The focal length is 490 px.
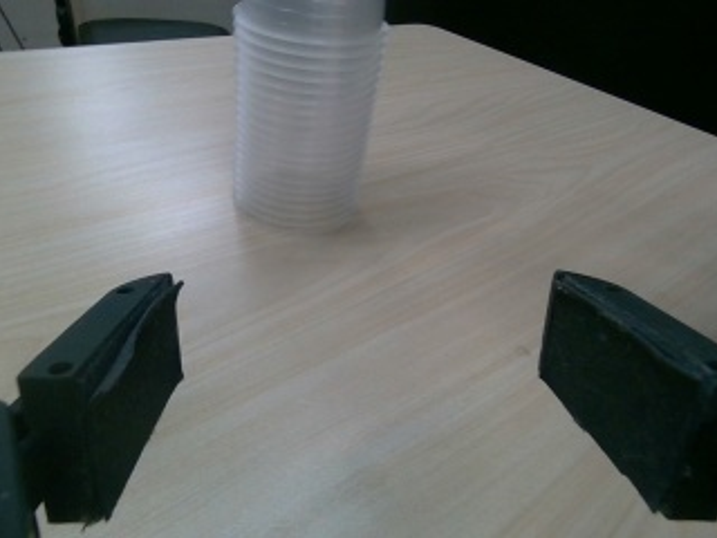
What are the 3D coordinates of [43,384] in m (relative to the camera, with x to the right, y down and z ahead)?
(-0.041, 0.015, 0.059)

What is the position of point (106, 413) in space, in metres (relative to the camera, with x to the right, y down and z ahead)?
(-0.035, 0.020, 0.065)

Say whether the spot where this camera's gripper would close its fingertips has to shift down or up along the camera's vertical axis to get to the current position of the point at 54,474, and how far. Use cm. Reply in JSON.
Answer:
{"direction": "down", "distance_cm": 2.0}

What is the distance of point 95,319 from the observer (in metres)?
0.074

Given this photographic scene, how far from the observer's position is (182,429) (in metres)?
0.161

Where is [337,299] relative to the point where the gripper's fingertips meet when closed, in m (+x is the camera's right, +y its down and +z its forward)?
(-0.009, 0.006, 0.109)

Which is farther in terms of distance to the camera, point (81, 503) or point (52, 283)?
point (52, 283)

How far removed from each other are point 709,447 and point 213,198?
246 millimetres

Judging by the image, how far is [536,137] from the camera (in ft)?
1.339

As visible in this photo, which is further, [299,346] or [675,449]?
[299,346]

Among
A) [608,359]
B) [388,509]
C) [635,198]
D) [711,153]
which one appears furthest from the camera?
[711,153]

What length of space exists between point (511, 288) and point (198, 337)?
15.4 cm

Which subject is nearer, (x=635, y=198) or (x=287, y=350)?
(x=287, y=350)

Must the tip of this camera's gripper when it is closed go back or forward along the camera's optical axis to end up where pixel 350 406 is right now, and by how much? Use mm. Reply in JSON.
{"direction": "forward", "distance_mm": 67}

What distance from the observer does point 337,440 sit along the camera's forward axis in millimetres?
169

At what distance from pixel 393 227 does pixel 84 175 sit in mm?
180

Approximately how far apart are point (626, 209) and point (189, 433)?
306 mm

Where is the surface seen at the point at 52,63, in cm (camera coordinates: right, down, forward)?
(-25.6, -17.2, 38.3)

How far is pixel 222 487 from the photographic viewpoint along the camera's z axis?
149mm

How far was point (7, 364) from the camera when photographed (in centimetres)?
16.7

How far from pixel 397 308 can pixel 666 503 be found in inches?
6.13

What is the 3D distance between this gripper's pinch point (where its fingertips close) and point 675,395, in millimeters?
63

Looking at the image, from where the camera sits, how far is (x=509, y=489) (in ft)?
0.549

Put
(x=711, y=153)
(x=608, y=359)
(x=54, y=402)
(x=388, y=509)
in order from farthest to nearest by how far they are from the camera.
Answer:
(x=711, y=153) → (x=388, y=509) → (x=608, y=359) → (x=54, y=402)

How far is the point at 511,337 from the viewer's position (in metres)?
0.224

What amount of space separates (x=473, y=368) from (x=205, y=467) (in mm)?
112

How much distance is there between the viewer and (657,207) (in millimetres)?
345
